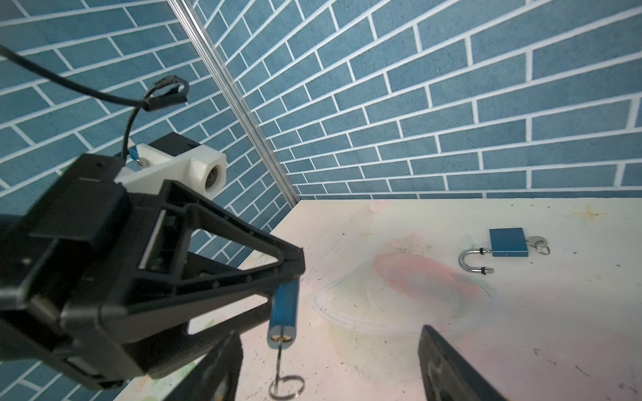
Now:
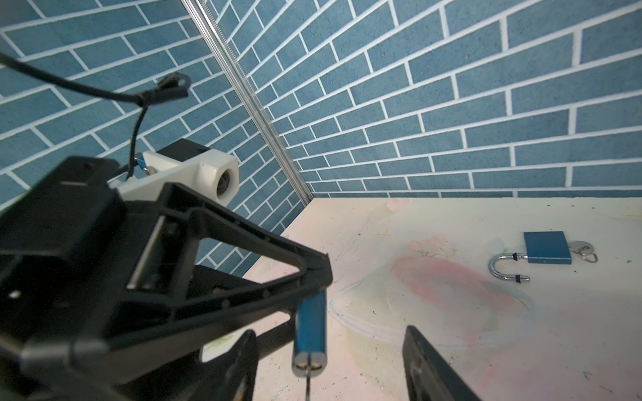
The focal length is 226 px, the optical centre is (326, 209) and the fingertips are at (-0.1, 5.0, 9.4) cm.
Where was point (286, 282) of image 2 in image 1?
[265, 270]
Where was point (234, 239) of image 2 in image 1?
[222, 231]
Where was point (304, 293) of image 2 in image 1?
[280, 279]
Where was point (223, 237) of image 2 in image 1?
[213, 229]
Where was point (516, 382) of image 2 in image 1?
[479, 360]
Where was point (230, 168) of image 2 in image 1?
[218, 165]
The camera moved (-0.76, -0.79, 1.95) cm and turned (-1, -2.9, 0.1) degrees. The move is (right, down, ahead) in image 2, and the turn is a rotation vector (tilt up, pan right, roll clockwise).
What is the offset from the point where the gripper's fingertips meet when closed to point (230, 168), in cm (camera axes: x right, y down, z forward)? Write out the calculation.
Match in image 1: (218, 165)
Lens distortion: small
With the camera's turn undone = (218, 165) rotated by (1, 2.9, -0.1) degrees = (231, 162)
Parallax in y = 162 - 168 = -6 px, too small to triangulate
Depth by eye ≈ 14.5 cm
Right of the camera = (x - centre x) × depth / focal length = (230 - 326) × 14.5 / 226 = -6.2 cm
Down from the camera = (y - centre y) × depth / focal length = (168 - 209) × 14.5 / 226 = -2.6 cm
Offset = (right, down, depth) - fingertips = (-6.2, -2.6, 14.5) - (-0.1, 5.0, 9.4) = (-6.1, -7.6, 5.1) cm
If I closed now, would that point be between the fingertips? no
